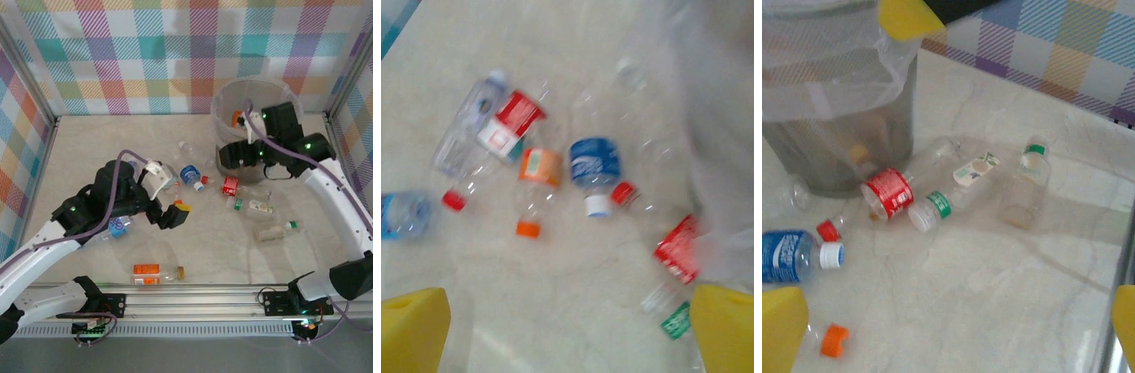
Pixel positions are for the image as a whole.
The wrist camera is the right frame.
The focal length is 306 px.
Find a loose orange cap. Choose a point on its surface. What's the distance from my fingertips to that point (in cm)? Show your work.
Where the fingertips would meet: pixel (959, 302), depth: about 9.3 cm
Loose orange cap: pixel (834, 339), depth: about 31.0 cm
Ahead = object depth - fingertip depth = 31.0 - 9.3 = 21.7 cm
Right of the fingertips: about -12.6 cm
Down from the fingertips: about 12.1 cm
Straight-line distance = sqrt(ahead^2 + right^2 + down^2) = sqrt(21.7^2 + (-12.6)^2 + 12.1^2) = 27.9 cm
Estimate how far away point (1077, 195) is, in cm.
50.0
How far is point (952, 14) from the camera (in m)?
0.139
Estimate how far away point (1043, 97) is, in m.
0.657
